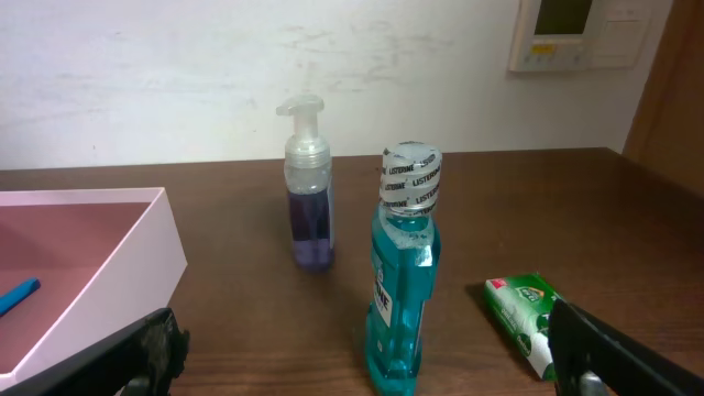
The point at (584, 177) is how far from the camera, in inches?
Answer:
22.1
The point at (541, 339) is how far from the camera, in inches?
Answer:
3.5
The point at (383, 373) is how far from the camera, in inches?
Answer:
9.5
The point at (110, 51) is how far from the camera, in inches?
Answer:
20.5
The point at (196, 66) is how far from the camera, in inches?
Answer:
21.3
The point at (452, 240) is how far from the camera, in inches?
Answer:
16.2
